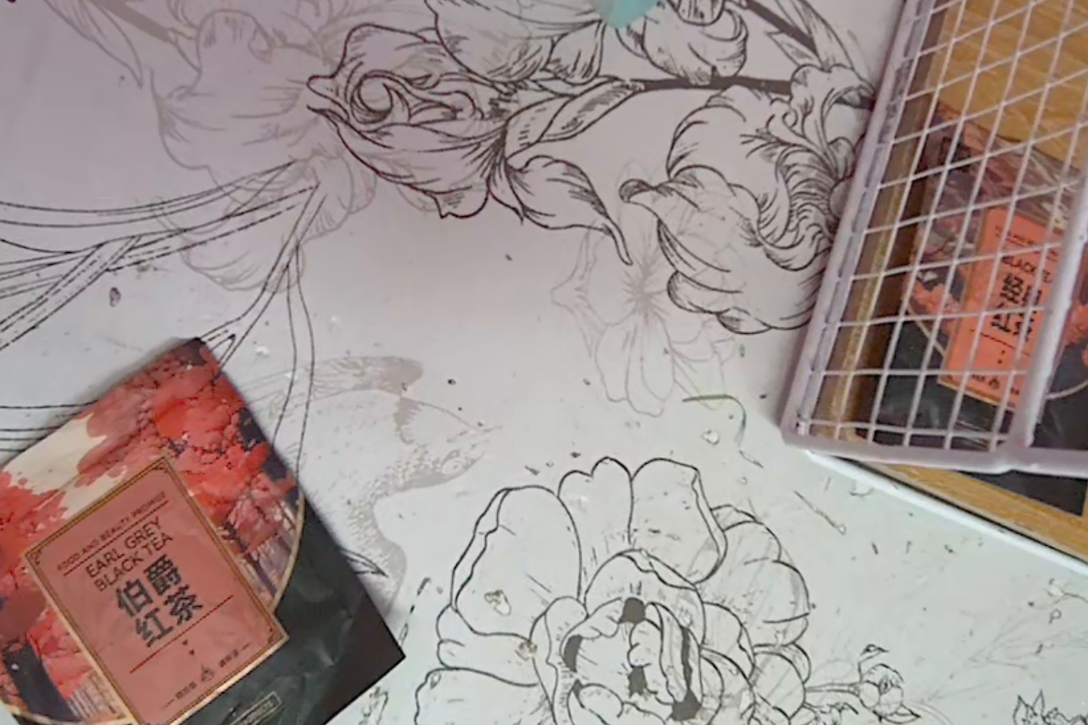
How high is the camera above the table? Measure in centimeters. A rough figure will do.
The camera is at 23 cm.
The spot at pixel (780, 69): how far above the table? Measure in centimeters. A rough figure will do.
It's 0 cm up.
